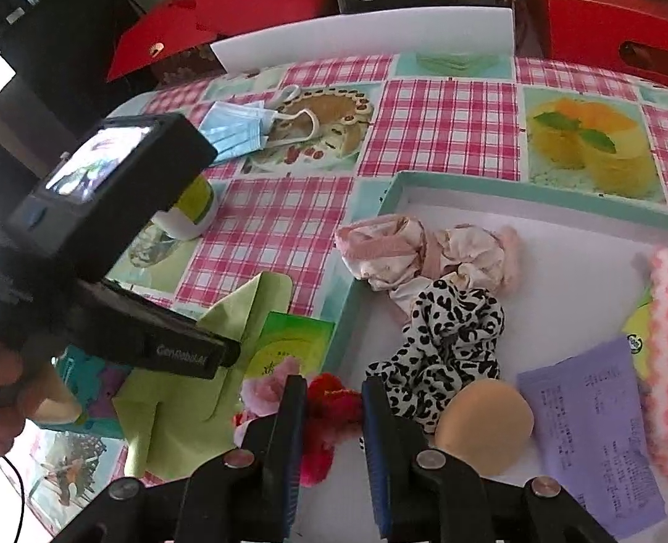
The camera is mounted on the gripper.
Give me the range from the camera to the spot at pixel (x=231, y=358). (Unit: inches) Around 9.2in.
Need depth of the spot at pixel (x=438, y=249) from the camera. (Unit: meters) Around 0.208m.
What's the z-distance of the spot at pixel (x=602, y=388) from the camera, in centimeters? Around 14.2cm.
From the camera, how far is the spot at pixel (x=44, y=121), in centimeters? Around 58.6cm.
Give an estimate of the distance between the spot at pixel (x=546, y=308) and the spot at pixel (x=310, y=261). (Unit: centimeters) Around 15.7cm.
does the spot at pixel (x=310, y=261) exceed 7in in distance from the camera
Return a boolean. True
